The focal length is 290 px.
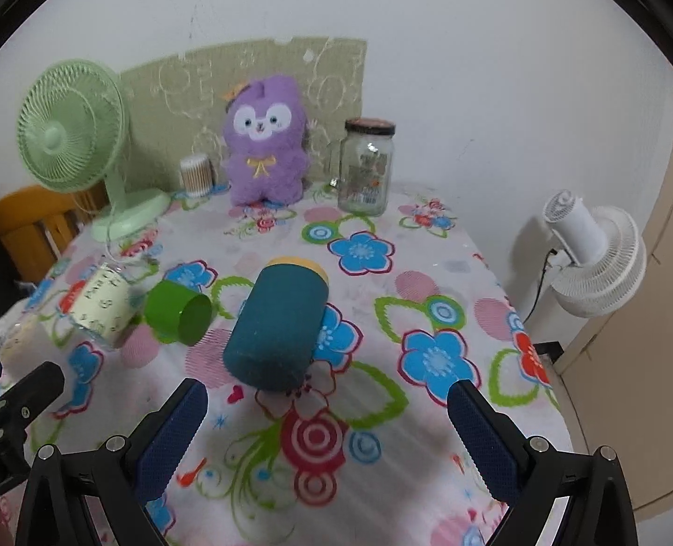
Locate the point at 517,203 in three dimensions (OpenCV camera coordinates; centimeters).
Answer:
(43.5, -17.7, 58.5)

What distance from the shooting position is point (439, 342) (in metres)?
0.26

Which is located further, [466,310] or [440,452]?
[466,310]

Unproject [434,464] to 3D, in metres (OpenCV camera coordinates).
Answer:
(0.074, 0.138, 0.167)

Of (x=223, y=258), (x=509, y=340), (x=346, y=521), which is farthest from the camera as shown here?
(x=223, y=258)

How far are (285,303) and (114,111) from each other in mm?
358

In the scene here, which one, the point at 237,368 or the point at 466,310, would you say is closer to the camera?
the point at 237,368

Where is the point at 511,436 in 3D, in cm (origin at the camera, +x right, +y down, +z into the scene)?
(5.3, 4.7, 6.4)

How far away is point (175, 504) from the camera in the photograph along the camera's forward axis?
128 mm

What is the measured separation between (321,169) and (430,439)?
18.92 inches

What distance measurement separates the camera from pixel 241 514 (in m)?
0.13

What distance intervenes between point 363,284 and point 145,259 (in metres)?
0.28

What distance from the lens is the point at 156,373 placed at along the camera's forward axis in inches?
8.30

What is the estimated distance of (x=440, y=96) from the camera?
1.439ft

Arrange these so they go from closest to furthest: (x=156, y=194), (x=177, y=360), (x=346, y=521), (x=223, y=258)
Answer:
(x=346, y=521) < (x=177, y=360) < (x=223, y=258) < (x=156, y=194)

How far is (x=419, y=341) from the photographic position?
0.26m

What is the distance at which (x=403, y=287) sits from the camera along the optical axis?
0.31 m

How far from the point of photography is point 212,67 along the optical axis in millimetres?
376

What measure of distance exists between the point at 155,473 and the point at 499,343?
0.30m

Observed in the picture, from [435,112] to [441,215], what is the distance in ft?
0.68

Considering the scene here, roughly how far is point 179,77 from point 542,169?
0.78 meters

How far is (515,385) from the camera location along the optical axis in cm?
21.8

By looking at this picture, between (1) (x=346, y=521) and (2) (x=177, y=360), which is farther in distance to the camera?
(2) (x=177, y=360)
